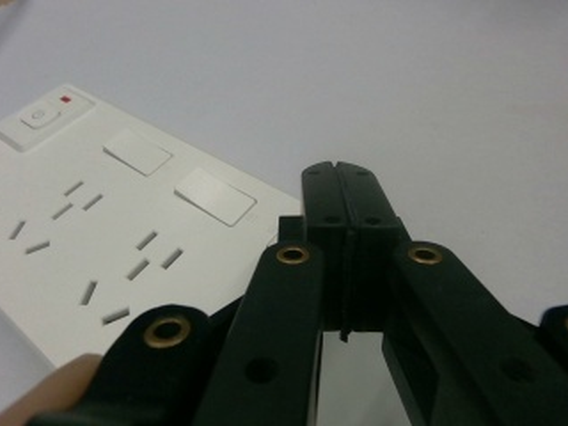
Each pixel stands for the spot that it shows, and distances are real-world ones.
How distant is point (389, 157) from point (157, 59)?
169mm

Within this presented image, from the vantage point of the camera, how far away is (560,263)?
5.22 inches

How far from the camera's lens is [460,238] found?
0.473ft

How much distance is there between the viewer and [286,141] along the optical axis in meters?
0.190

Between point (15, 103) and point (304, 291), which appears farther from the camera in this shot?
point (15, 103)

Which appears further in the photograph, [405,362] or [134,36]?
[134,36]

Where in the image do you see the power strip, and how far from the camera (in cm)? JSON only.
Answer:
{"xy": [64, 233], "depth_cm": 13.8}

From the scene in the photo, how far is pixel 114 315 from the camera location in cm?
11.7

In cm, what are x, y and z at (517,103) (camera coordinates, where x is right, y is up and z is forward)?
(11.9, 5.6, 18.8)

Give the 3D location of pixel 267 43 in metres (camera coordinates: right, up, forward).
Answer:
(-0.011, 0.110, 0.250)

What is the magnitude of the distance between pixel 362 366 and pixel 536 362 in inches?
2.95

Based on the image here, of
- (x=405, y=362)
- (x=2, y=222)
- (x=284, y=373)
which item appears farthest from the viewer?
(x=2, y=222)

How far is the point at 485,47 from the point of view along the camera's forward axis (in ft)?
0.728

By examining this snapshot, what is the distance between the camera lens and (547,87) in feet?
0.633

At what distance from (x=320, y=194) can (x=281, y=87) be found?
135 millimetres

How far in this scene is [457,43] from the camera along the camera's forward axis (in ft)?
0.747

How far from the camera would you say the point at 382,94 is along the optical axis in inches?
8.04

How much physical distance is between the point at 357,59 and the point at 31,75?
211 millimetres
